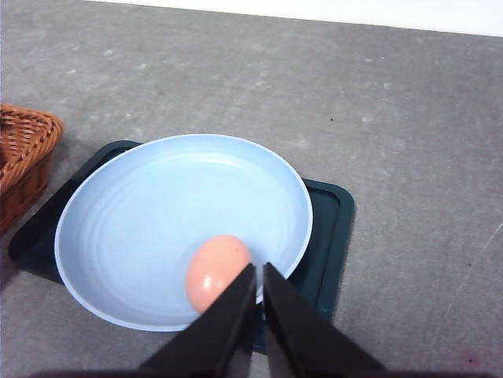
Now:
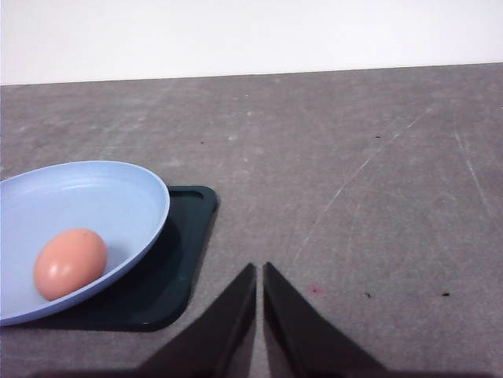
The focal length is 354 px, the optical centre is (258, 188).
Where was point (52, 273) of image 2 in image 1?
[205, 288]
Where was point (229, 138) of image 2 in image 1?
[364, 119]
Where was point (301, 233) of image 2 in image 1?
[454, 276]
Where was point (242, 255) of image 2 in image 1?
[384, 290]
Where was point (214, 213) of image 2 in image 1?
[351, 224]
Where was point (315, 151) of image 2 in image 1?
[470, 159]
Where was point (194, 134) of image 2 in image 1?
[322, 106]
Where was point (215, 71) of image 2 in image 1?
[345, 16]
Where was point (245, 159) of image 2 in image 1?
[383, 154]
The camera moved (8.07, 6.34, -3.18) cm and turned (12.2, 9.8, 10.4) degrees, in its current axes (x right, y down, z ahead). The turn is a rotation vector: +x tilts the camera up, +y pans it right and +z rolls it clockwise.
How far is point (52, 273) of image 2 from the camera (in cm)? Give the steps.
In image 1: (205, 288)
Lens distortion: small
Without the rotation = (205, 288) rotated by (-12.2, -9.8, -10.4) degrees = (162, 397)
Shift in y = 397 − 273 = 124 px
Pixels from centre = 397 − 188 = 209 px
Depth = (focal length × move down − pixels from centre × move ahead) ÷ shift = (354 × 6.34 − 209 × (-3.18)) ÷ 124 = (2244.36 − (-664.62)) ÷ 124 = 2908.98 ÷ 124 = 23.5 cm
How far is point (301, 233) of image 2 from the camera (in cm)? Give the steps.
In image 1: (454, 276)
Lens distortion: small
Without the rotation = (454, 276) rotated by (-12.2, -9.8, -10.4) degrees = (410, 318)
Shift in x = 410 − 301 = 109 px
Pixels from centre = 410 − 258 = 152 px
Depth = (focal length × move right − pixels from centre × move ahead) ÷ shift = (354 × 8.07 − 152 × (-3.18)) ÷ 109 = (2856.78 − (-483.36)) ÷ 109 = 3340.14 ÷ 109 = 30.6 cm
